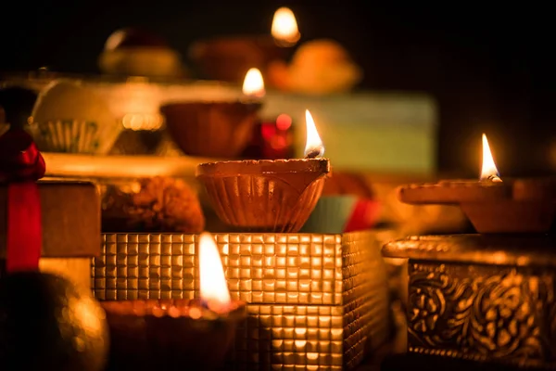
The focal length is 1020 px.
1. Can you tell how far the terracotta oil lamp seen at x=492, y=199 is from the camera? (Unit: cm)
approximately 49.2 centimetres
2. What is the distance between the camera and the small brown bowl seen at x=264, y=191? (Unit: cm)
approximately 49.3 centimetres
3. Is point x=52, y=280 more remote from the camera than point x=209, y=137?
no
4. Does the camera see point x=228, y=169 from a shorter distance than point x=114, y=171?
yes
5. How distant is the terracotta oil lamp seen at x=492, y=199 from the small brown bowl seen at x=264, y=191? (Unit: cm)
approximately 11.0 centimetres
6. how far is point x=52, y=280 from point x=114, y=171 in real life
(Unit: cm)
approximately 18.0 centimetres
